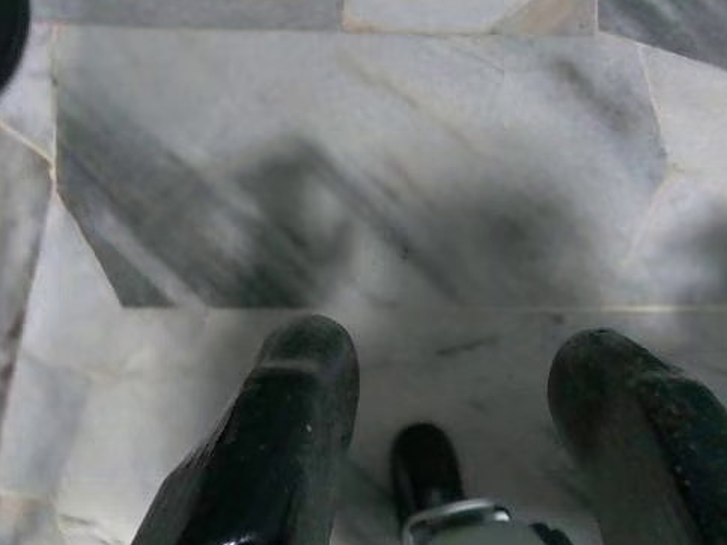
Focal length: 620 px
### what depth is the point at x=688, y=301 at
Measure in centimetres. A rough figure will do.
It's 66cm away.

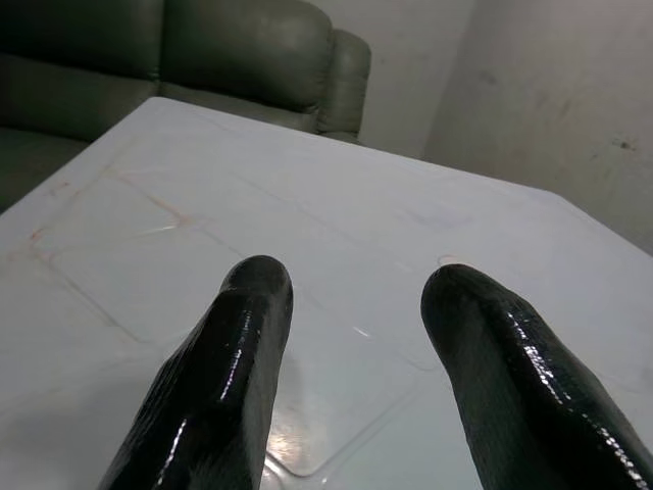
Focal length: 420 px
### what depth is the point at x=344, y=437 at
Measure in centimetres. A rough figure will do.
It's 21cm away.

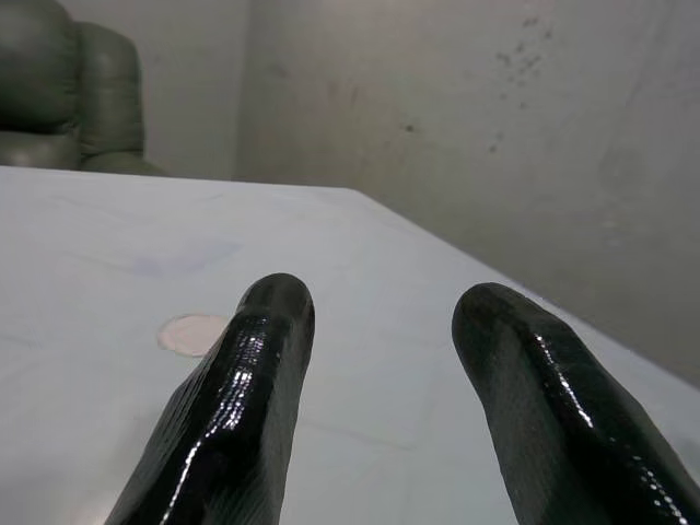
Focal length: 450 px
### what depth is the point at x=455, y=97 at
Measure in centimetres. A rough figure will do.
It's 81cm away.

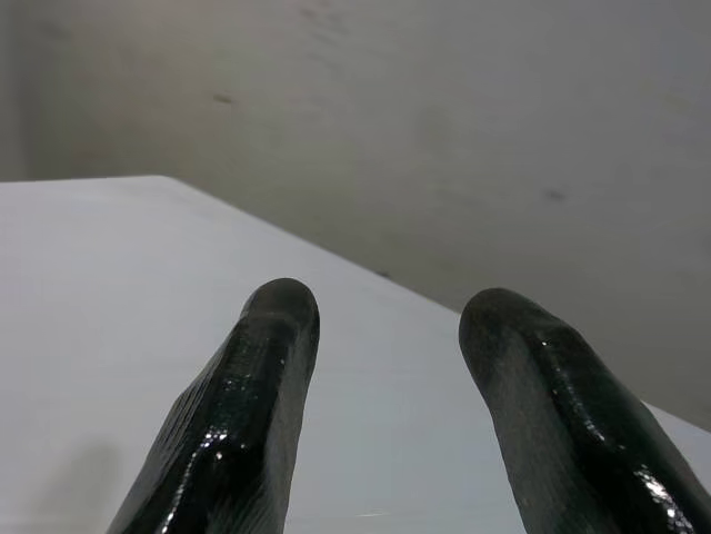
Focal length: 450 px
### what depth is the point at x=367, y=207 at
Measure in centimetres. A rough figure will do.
It's 75cm away.

